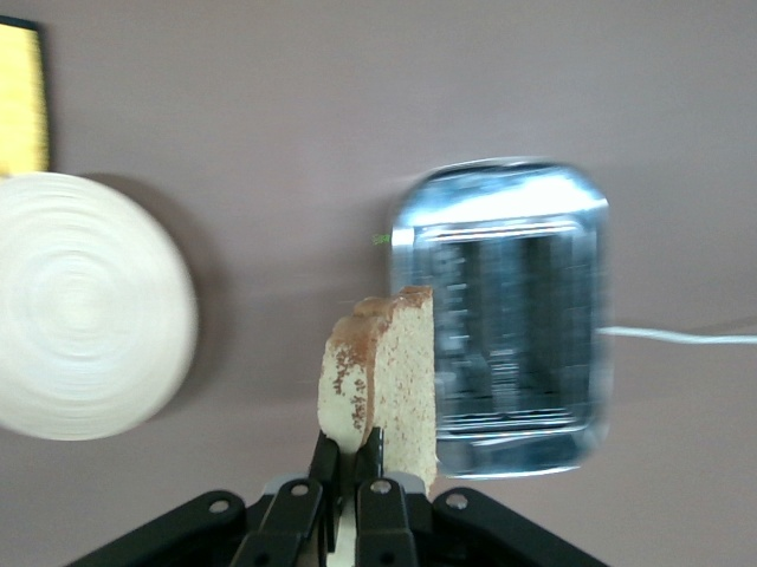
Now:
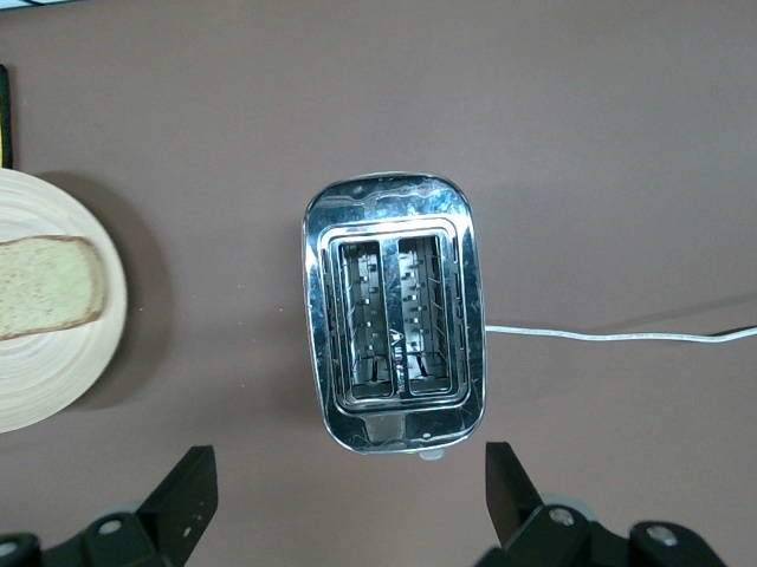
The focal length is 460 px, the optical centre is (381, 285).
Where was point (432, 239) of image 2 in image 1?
[552, 238]
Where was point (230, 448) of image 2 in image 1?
[292, 449]
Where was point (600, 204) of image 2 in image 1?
[714, 188]
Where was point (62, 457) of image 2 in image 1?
[117, 455]
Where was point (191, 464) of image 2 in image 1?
on the gripper
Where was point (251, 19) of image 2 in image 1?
out of view
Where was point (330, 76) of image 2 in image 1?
[407, 37]
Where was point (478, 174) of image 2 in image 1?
[575, 152]
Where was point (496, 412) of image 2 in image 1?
hidden
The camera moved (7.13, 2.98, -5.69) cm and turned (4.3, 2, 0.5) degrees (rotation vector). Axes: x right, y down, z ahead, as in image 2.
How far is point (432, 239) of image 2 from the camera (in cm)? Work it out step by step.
In image 1: (552, 238)
Lens distortion: small
Without the rotation = (552, 238) rotated by (-4.3, -2, -0.5) degrees = (533, 272)
Shift in x = 533 - 432 = 101 px
Pixels from centre = 533 - 381 = 152 px
Depth = (focal length * move right - pixels from centre * move ahead) / shift = (460 * 7.13 - 152 * (-5.69)) / 101 = (3279.8 - (-864.88)) / 101 = 4144.68 / 101 = 41.0 cm
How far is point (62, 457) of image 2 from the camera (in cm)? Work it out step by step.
In image 1: (117, 455)
Lens distortion: small
Without the rotation = (117, 455) rotated by (-4.3, -2, -0.5) degrees = (88, 502)
Shift in y = 502 - 457 = 45 px
Pixels from centre = 502 - 285 = 217 px
Depth = (focal length * move down - pixels from centre * move ahead) / shift = (460 * 2.98 - 217 * (-5.69)) / 45 = (1370.8 - (-1234.73)) / 45 = 2605.53 / 45 = 57.9 cm
